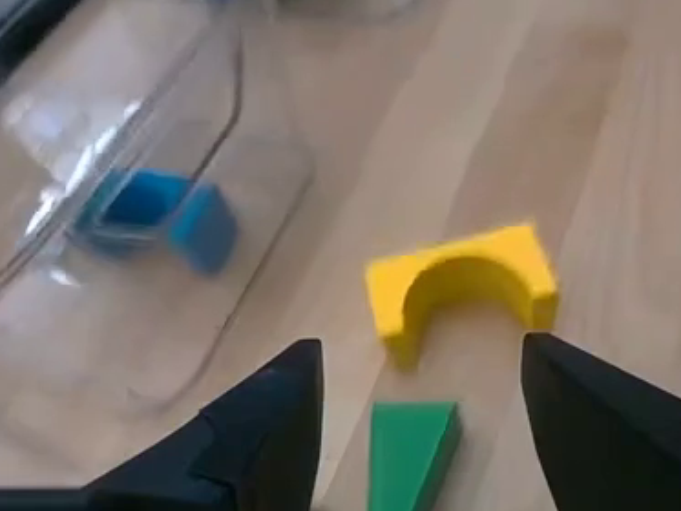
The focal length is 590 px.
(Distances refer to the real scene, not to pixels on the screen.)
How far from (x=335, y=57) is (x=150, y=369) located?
185 mm

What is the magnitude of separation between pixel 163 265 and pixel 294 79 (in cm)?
12.2

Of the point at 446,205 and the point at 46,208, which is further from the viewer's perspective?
the point at 46,208

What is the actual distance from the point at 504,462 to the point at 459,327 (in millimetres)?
51

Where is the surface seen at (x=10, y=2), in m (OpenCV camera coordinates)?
(-0.211, -0.161, 0.386)

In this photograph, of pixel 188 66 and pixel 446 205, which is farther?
pixel 188 66

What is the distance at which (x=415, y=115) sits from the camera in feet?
0.93

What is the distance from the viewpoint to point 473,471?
19.1 centimetres

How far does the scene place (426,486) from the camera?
17.5 cm

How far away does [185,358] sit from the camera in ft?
0.79

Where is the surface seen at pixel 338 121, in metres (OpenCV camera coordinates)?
(-0.001, -0.066, 0.292)

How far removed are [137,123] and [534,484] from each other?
26.6 cm

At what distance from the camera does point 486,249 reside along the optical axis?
20.0cm

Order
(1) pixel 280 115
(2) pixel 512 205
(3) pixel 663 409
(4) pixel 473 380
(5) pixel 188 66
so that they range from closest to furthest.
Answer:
(3) pixel 663 409, (4) pixel 473 380, (2) pixel 512 205, (1) pixel 280 115, (5) pixel 188 66

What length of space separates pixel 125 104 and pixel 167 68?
3.3 cm

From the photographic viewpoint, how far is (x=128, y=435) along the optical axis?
22.8 centimetres

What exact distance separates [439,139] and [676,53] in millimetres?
116

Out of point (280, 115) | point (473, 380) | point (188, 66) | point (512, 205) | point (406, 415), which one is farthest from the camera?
point (188, 66)

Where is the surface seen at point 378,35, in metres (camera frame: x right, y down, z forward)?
(0.021, -0.118, 0.320)

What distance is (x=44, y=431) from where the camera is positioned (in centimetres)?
23.7

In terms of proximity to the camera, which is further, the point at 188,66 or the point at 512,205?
the point at 188,66

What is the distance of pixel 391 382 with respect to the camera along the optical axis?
8.44 inches

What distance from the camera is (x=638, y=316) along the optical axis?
205mm
